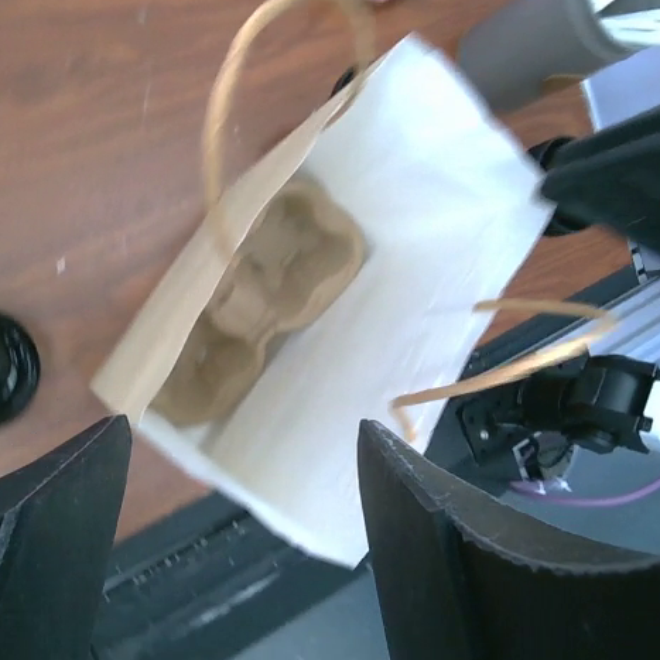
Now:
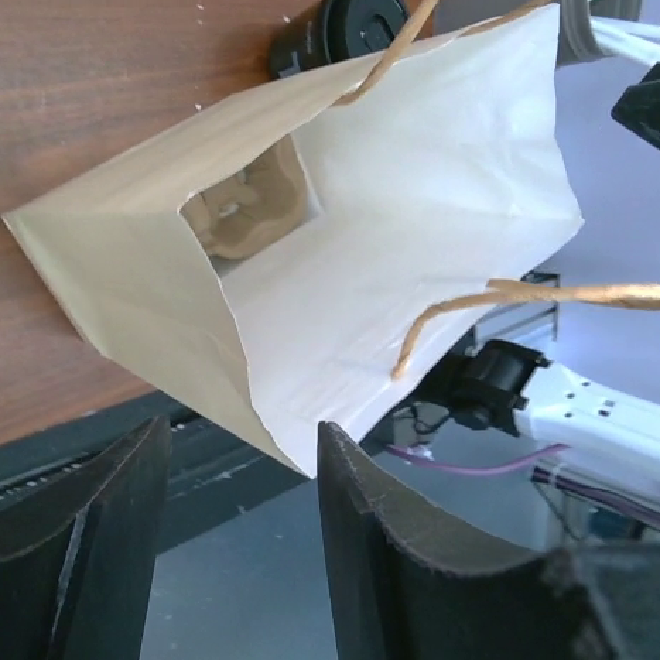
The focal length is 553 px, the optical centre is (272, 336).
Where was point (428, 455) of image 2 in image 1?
[565, 487]
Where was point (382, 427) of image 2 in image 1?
[504, 465]
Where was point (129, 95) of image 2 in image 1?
[191, 216]
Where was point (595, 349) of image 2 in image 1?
out of view
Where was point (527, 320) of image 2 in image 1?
[654, 321]
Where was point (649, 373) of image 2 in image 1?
out of view
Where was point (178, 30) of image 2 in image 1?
[221, 153]
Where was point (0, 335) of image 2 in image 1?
hidden
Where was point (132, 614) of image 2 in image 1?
on the gripper
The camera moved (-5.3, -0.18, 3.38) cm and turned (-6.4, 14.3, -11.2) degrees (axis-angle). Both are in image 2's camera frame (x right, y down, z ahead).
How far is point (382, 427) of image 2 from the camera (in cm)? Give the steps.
Match in image 1: (504, 465)
Lens distortion: small
With the camera's turn undone = (504, 465) rotated by (6.4, -14.3, 11.2) degrees = (331, 421)
Disparity in x = 331 − 382 = -51 px
Pixels from centre = 331 − 272 = 59 px
Depth = (focal length × move right − pixels from centre × move ahead) / disparity = (553 × (-5.3) − 59 × 3.38) / (-51) = (-2930.9 − 199.42) / (-51) = -3130.32 / (-51) = 61.4 cm
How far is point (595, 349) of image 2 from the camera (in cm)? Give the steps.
Match in image 1: out of view, so can't triangulate
Depth by eye ≈ 77.0 cm
